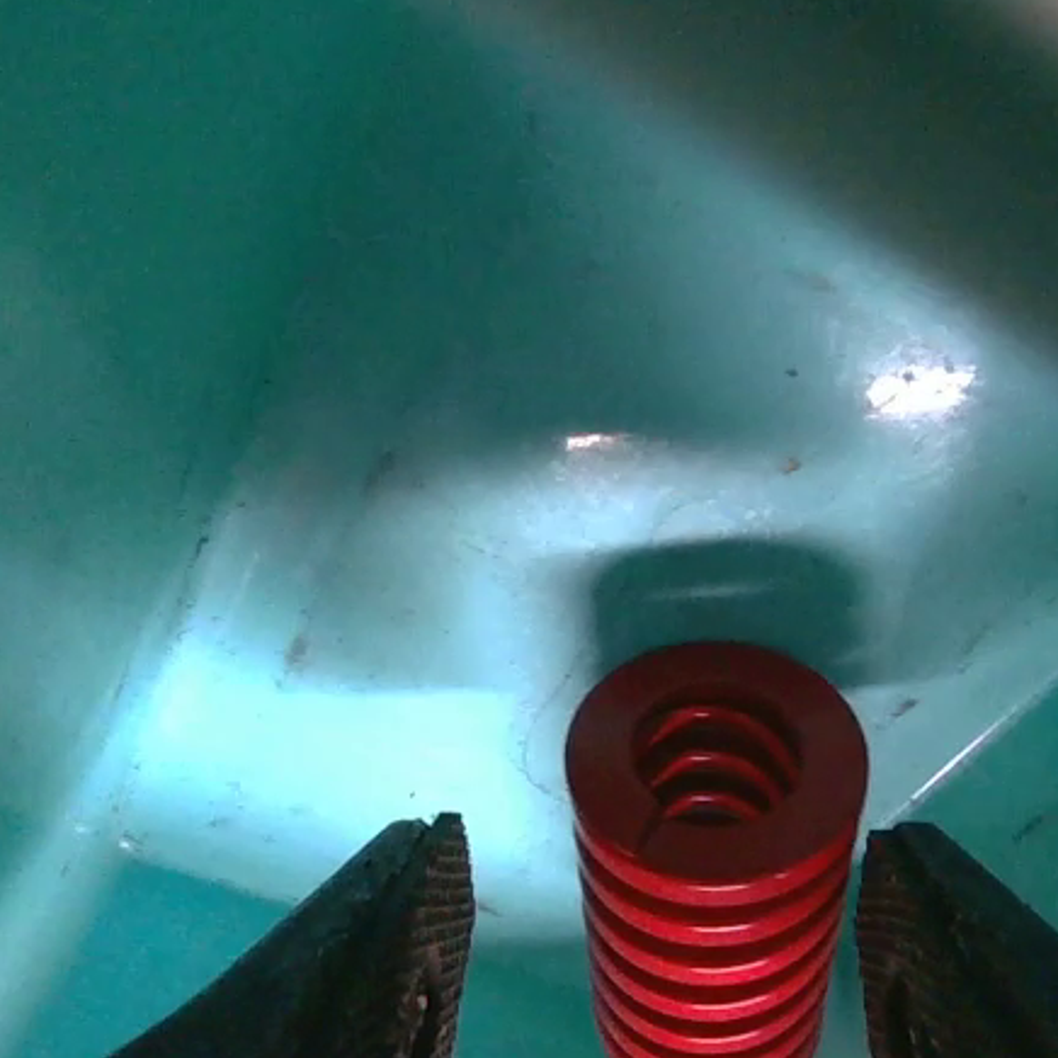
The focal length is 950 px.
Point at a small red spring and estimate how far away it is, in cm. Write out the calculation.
Location: (714, 753)
Opposite edges: (581, 877), (848, 877)
Size in the image = 848 − 581 = 267 px
True size ≈ 2.7 cm
Distance from the camera = focal length × true size ÷ size in the image = 950 × 2.7 ÷ 267 = 9.6 cm
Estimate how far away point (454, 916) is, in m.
0.10
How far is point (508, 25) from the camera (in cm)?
7.0
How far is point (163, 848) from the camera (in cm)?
12.9
